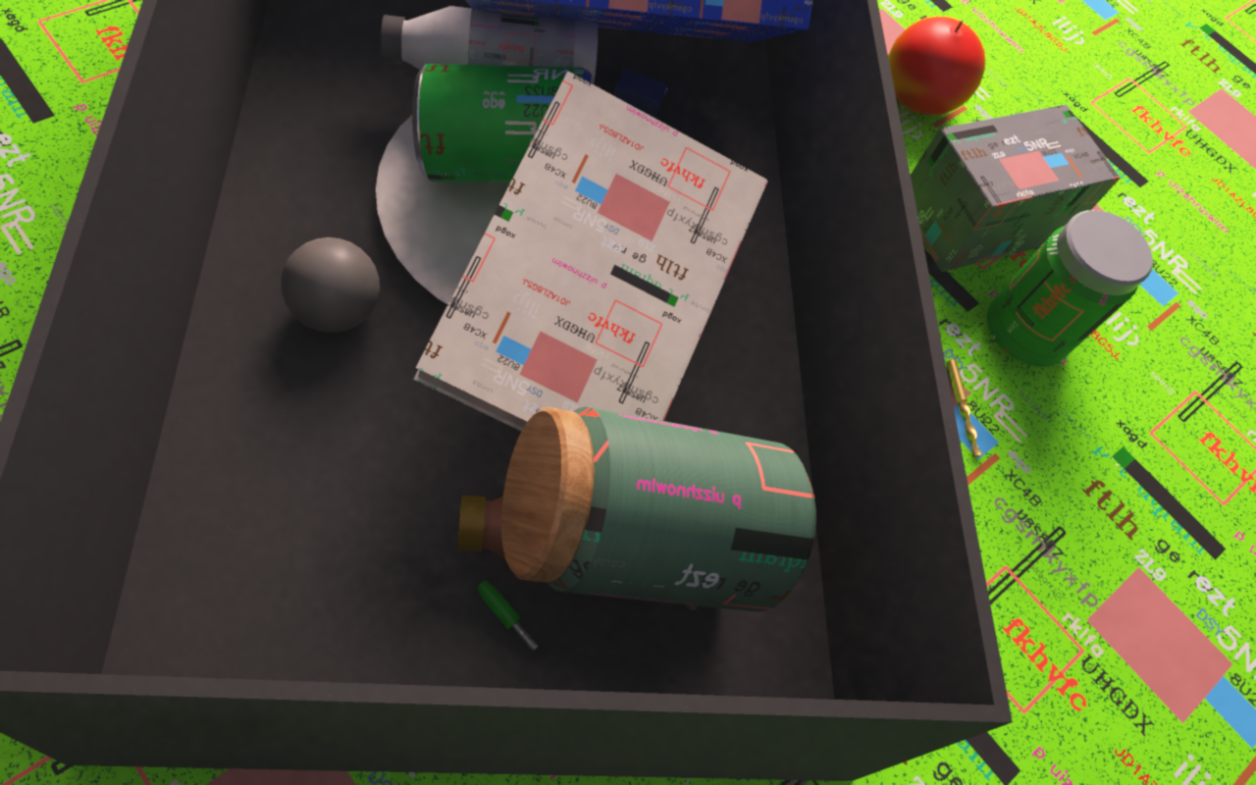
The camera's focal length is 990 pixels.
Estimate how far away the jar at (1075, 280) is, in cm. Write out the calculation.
Actual size: about 11.3 cm
Endpoints: (1006, 351), (1131, 225)
Size in the image = sqrt((1131 - 1006)^2 + (351 - 225)^2) = 177 px
Distance = focal length * actual size / size in the image = 990 * 11.3 / 177 = 63.2 cm
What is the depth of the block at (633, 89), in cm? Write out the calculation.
Actual size: about 3.7 cm
Endpoints: (616, 83), (663, 102)
Size in the image = sqrt((663 - 616)^2 + (102 - 83)^2) = 51 px
Distance = focal length * actual size / size in the image = 990 * 3.7 / 51 = 71.8 cm
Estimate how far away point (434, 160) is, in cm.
62.5
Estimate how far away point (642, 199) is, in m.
0.545
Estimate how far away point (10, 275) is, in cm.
59.4
